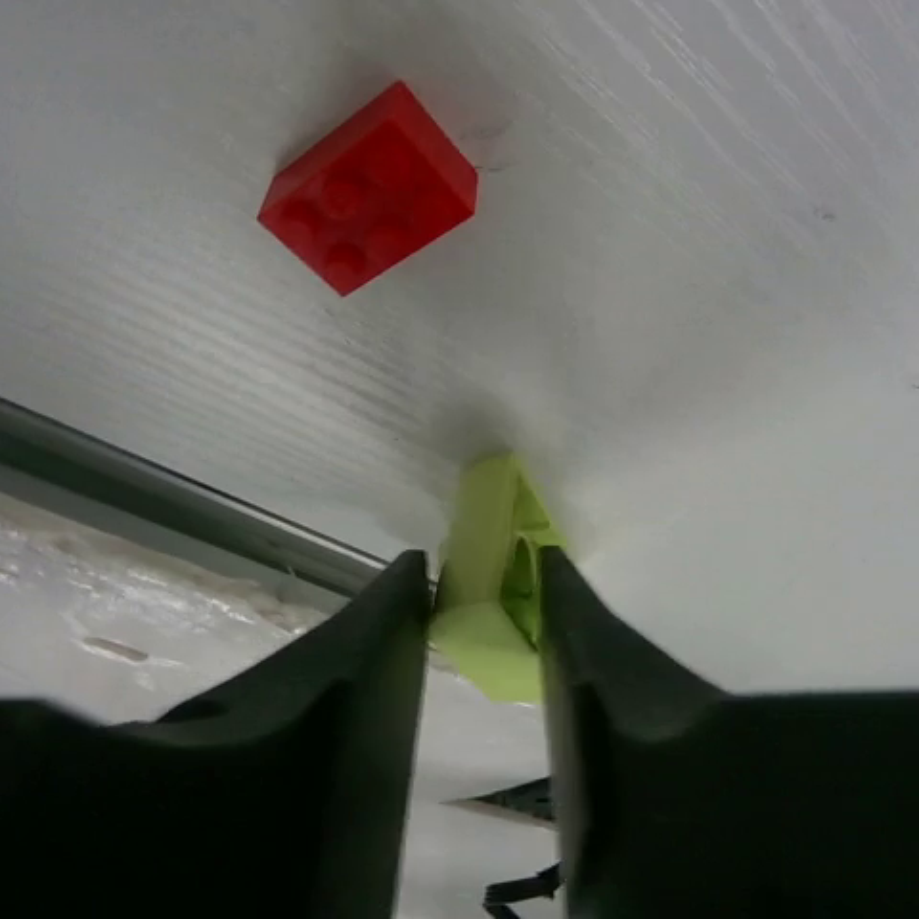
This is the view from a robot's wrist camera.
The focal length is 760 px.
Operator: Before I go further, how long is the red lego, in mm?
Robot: 25 millimeters
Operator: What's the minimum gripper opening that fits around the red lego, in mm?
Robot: 17 millimeters
